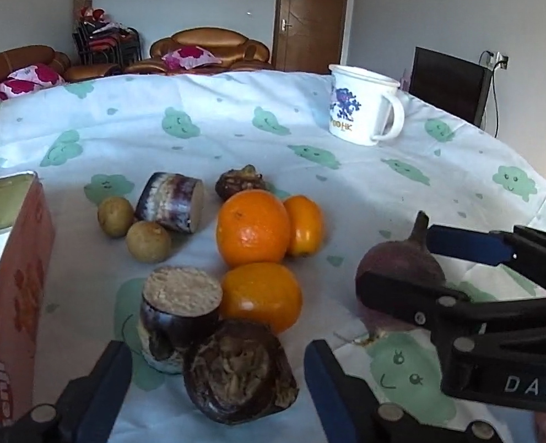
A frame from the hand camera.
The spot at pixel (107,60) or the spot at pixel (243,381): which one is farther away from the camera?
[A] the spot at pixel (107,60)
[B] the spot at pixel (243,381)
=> [A]
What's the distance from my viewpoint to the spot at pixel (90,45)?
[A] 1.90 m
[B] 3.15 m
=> [B]
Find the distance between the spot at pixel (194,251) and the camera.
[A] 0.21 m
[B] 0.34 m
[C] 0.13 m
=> [A]
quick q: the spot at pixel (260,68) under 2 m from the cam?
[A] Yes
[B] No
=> [B]
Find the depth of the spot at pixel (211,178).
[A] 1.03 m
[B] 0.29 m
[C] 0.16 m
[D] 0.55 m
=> [B]
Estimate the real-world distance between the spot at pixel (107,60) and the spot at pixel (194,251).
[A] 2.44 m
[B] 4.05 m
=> [B]
